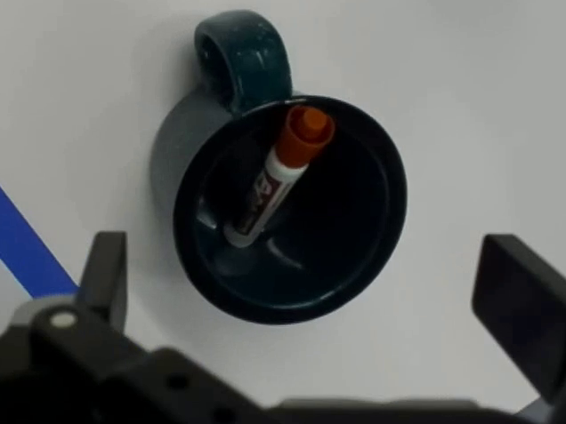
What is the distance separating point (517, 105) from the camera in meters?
0.403

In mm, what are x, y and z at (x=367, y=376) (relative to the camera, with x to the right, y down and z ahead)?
(52, 105, 436)

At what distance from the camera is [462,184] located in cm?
41.0

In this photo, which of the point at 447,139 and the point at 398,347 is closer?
the point at 447,139

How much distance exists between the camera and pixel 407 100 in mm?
379

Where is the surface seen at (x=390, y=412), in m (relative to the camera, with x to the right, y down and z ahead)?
(0.015, 0.029, 0.101)

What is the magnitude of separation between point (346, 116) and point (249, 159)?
52 millimetres

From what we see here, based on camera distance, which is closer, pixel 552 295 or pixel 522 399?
pixel 552 295

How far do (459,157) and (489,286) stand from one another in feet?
0.820

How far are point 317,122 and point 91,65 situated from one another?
0.131m

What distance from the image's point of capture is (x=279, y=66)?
0.267 m

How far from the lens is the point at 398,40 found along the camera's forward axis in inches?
14.35

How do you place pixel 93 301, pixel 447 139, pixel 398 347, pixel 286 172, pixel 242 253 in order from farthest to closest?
pixel 398 347 → pixel 447 139 → pixel 242 253 → pixel 286 172 → pixel 93 301

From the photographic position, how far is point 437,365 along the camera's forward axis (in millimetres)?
451

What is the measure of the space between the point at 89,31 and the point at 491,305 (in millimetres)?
231

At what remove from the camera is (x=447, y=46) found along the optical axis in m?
0.376

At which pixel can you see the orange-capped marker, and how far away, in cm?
(280, 172), 27.5 cm

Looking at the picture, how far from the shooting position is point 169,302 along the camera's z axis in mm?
372
